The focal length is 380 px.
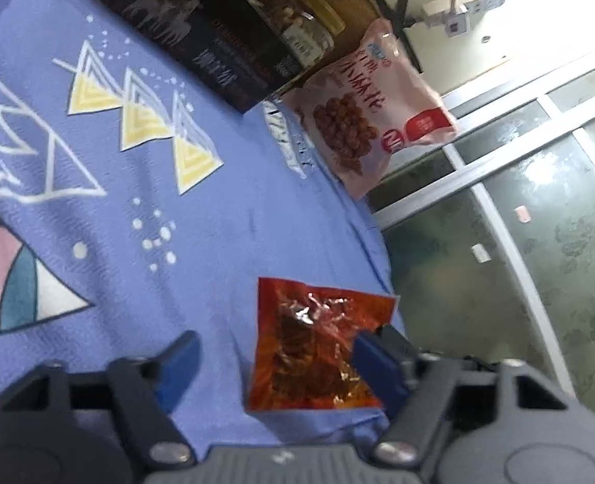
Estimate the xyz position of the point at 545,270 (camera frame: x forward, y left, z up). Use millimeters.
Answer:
(605, -463, -50)

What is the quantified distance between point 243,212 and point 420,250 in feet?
1.799

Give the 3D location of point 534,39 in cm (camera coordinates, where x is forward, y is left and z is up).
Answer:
(66.7, -54.9, 46.4)

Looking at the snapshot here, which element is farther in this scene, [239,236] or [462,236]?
[462,236]

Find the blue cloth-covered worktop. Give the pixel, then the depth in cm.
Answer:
(68, 256), 12.2 cm

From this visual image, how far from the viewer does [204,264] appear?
20.2cm

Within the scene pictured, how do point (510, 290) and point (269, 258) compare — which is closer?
point (269, 258)

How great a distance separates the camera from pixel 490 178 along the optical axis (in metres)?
0.704

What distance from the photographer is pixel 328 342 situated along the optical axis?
191mm

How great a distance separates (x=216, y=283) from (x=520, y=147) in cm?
72.4

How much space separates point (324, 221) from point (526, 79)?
0.681m

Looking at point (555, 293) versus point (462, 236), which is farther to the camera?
point (462, 236)

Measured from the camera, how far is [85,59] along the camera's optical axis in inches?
6.89

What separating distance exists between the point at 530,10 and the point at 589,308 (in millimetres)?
605

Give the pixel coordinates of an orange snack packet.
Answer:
(310, 348)

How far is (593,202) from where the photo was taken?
22.90 inches

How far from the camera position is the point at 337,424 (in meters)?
0.251

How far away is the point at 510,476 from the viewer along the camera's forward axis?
4.9 centimetres

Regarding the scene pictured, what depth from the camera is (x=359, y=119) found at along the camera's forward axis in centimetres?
57.6
